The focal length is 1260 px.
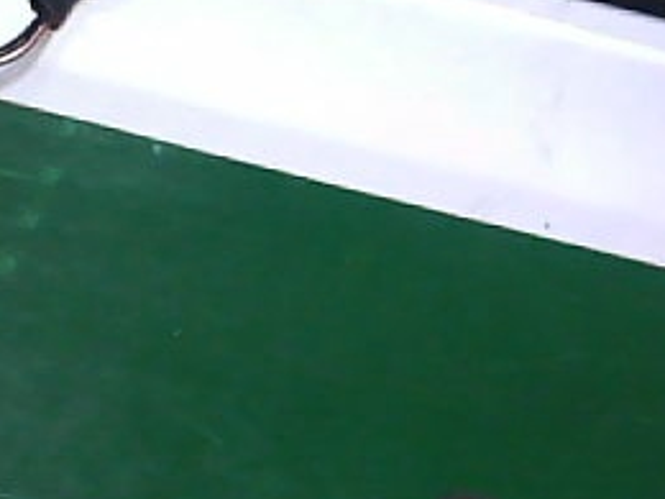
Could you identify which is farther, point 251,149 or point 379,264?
point 251,149

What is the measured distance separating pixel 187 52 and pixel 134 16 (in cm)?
2.6

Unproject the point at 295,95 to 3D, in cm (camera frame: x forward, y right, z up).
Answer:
(46.2, -1.3, 5.6)

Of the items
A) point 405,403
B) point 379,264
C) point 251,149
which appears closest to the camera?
point 405,403

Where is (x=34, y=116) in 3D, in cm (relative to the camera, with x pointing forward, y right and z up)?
(35.8, -8.2, 3.7)

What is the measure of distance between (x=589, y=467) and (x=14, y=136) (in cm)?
17.9

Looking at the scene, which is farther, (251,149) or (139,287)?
(251,149)

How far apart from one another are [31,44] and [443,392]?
225mm

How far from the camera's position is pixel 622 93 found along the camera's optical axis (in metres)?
0.476

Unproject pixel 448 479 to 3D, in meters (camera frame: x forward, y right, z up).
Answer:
(0.306, 0.028, -0.056)

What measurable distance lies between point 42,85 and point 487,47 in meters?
0.166

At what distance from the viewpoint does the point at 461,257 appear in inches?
13.45

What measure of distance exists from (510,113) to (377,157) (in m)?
0.056

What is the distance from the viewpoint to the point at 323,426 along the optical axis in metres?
0.311

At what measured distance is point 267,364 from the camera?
0.319 meters

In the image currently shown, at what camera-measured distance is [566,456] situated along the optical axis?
1.021ft

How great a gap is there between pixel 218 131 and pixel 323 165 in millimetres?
39

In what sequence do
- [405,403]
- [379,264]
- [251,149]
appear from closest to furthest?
[405,403], [379,264], [251,149]

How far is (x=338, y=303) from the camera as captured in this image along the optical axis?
331mm

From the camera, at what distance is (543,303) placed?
0.335 metres

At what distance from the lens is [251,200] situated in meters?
0.347

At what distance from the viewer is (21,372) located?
0.314m
